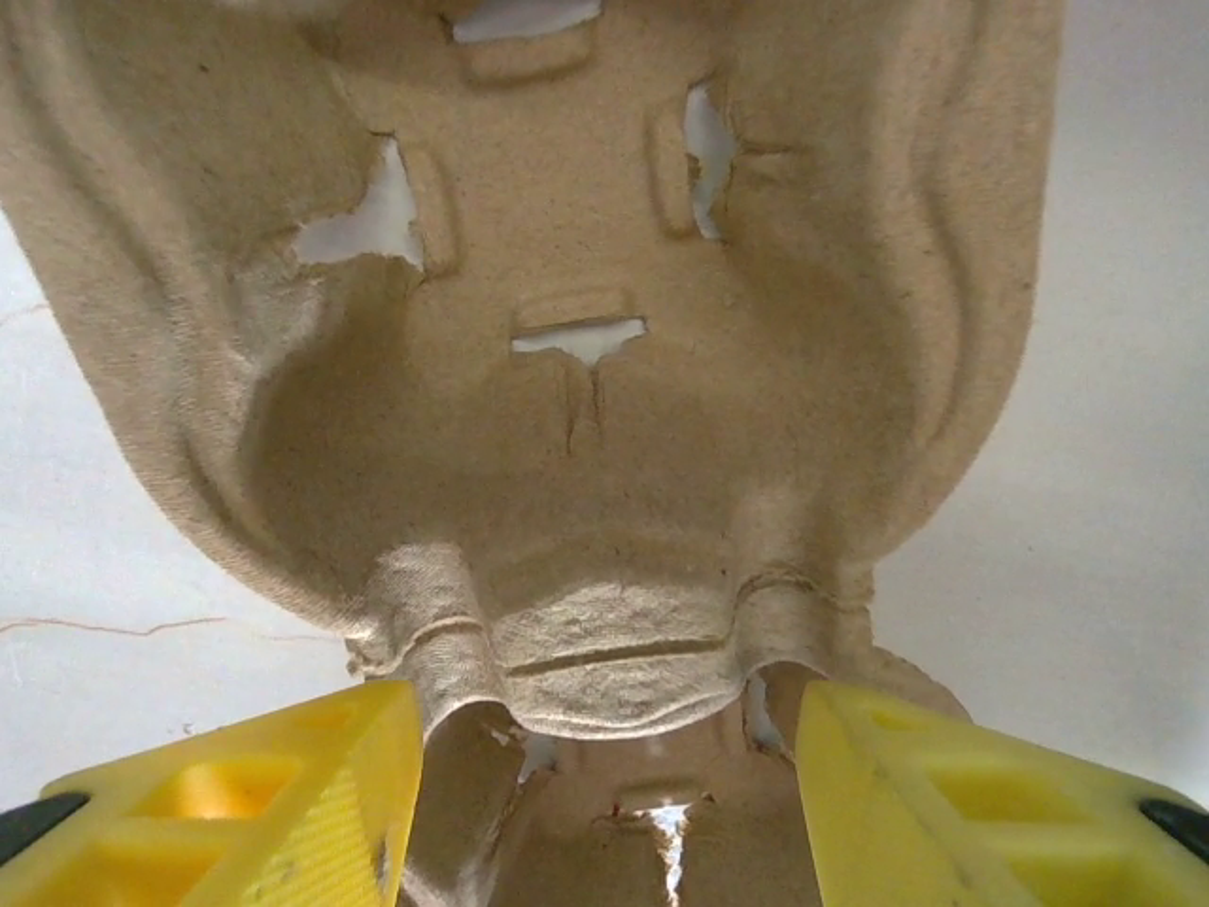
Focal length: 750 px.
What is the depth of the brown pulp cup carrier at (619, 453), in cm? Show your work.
Real span ≈ 9.3 cm
Edges: (125, 453), (975, 453)
Span in pixels = 975 - 125 = 850 px
Distance from the camera = focal length · real span / span in pixels = 750 · 9.3 / 850 = 8.2 cm
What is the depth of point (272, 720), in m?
0.08
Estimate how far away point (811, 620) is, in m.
0.09
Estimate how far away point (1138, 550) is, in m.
0.14
